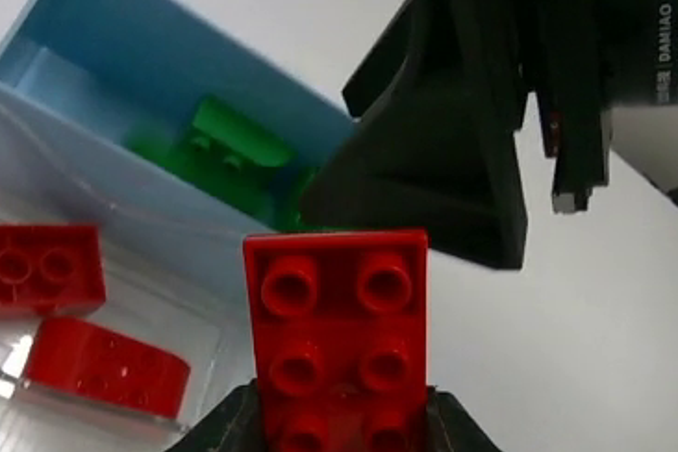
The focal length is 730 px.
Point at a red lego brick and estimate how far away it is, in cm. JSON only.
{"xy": [338, 301], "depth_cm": 13.4}
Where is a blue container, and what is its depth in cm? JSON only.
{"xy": [102, 60], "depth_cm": 31.7}
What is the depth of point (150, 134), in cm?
33.4
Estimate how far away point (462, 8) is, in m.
0.157
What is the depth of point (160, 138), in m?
0.336
